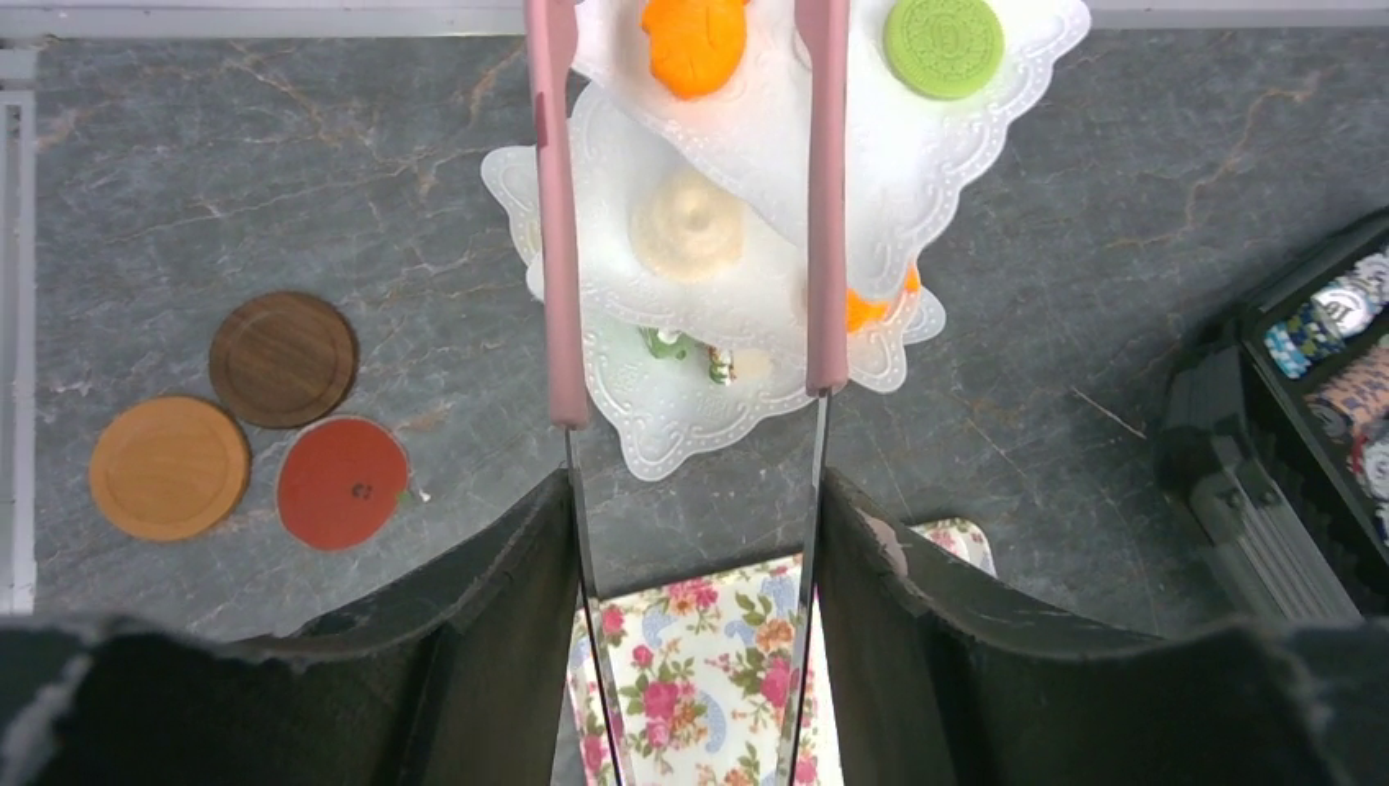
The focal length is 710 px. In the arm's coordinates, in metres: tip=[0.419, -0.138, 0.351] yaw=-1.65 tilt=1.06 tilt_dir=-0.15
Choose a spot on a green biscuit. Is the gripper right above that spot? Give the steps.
Green biscuit: at (942, 77)
Where the gripper would land: (640, 508)
Gap right in the image ~ 0.098 m
Gap up in the image ~ 0.147 m
Image right, in the arm's axes = (cos(yaw), sin(yaw)) = (cos(-1.65), sin(-1.65)) = (-0.079, -0.997)
Image up, in the arm's axes = (-sin(yaw), cos(yaw)) = (0.997, -0.079)
Move = gap right * image right + gap up * image up = 0.098 * (-0.079, -0.997) + 0.147 * (0.997, -0.079) = (0.139, -0.109) m
New position = tip + move = (0.419, -0.138) + (0.139, -0.109) = (0.558, -0.247) m
Distance to move = sqrt(0.139**2 + (-0.109)**2) = 0.177 m
Lined up (within 0.02 m)? 0.177 >= 0.02, so no
